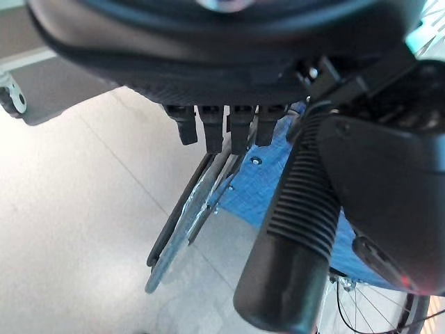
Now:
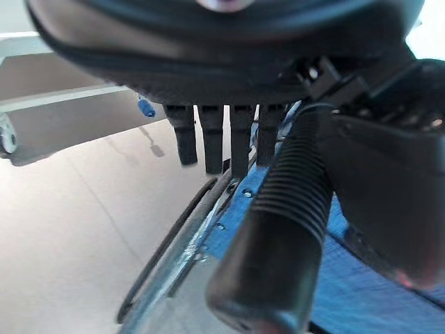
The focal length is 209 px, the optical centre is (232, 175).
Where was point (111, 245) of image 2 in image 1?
[134, 196]
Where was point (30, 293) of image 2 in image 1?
[71, 238]
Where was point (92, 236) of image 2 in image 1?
[116, 188]
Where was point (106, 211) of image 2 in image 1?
[124, 165]
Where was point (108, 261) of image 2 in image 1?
[134, 209]
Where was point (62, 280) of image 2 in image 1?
[97, 226]
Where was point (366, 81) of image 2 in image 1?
on the gripper
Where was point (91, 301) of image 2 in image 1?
[125, 242]
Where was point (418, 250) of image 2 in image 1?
on the gripper
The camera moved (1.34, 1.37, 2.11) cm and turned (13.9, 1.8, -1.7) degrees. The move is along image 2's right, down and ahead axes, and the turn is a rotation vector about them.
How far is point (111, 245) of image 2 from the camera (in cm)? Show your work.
Match in image 1: (134, 196)
Lens distortion: small
Without the rotation = (134, 196) rotated by (-13.9, -1.8, 1.7) degrees = (119, 247)
Disparity in x = 119 - 111 = 8 px, too small to triangulate
Estimated depth ~ 68.3 cm
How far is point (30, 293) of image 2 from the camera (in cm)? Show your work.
Match in image 1: (71, 238)
Lens distortion: small
Without the rotation = (71, 238) rotated by (-13.9, -1.8, 1.7) degrees = (38, 296)
Disparity in x = 38 - 30 = 8 px, too small to triangulate
Estimated depth ~ 54.7 cm
